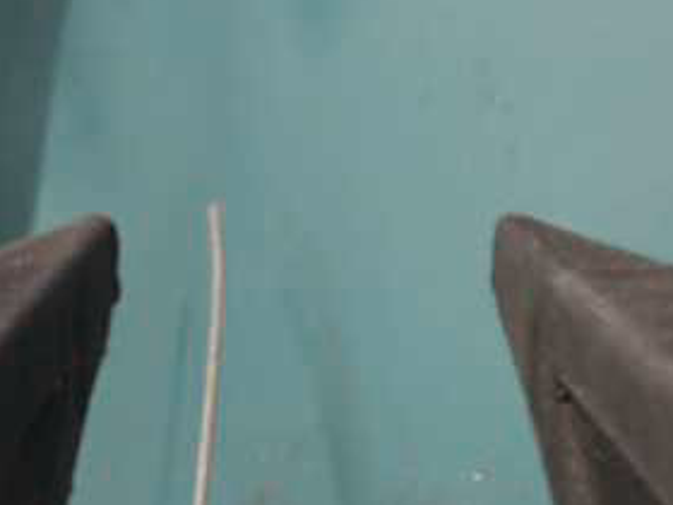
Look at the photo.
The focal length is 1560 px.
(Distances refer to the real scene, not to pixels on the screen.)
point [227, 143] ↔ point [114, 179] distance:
2.7 cm.
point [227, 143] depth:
35.5 cm.
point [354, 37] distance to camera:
37.5 cm.
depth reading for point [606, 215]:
34.7 cm.
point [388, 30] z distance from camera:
37.7 cm.
